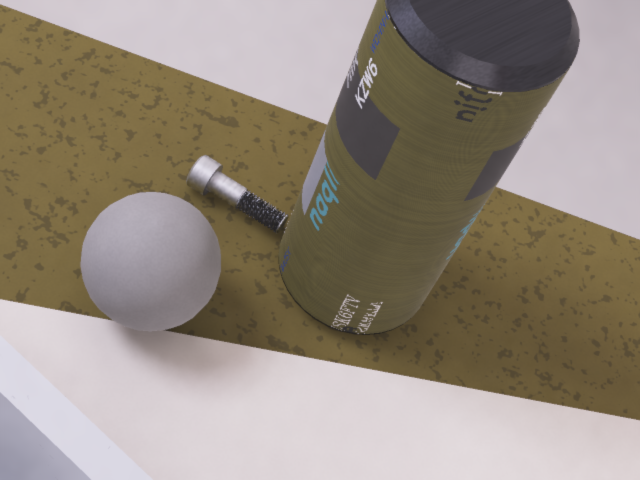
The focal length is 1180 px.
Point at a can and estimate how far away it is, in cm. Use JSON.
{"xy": [418, 150], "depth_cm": 31.2}
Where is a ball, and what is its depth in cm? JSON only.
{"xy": [150, 261], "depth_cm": 34.2}
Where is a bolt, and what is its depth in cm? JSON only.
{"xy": [233, 193], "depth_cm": 40.3}
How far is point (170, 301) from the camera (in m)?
0.347
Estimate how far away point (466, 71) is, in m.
0.288
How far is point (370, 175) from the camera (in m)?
0.328
